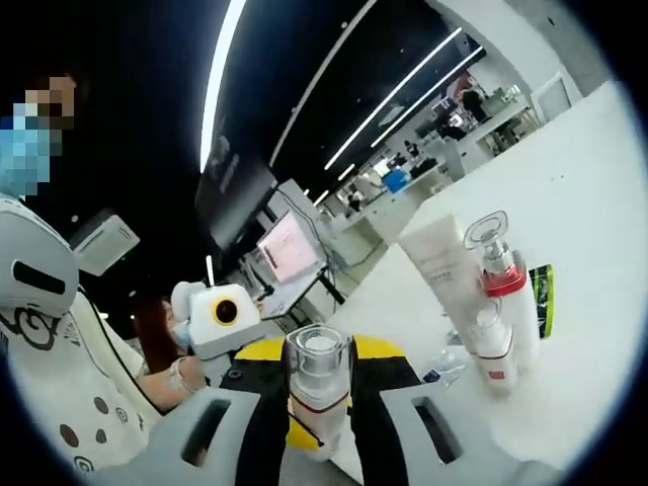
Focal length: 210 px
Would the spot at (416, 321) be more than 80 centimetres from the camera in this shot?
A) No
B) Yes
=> A
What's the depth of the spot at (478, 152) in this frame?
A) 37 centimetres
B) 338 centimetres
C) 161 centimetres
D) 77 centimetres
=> C
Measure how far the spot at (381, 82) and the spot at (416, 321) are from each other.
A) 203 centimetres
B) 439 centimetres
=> B
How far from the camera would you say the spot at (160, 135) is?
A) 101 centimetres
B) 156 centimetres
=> B
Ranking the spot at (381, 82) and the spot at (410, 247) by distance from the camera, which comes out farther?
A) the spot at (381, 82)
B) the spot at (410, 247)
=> A
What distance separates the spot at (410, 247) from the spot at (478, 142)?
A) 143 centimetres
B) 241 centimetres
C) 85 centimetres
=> B
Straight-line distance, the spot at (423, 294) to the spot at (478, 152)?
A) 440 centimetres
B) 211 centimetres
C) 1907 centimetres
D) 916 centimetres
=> B
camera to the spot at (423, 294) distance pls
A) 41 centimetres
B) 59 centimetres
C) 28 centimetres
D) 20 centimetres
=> A
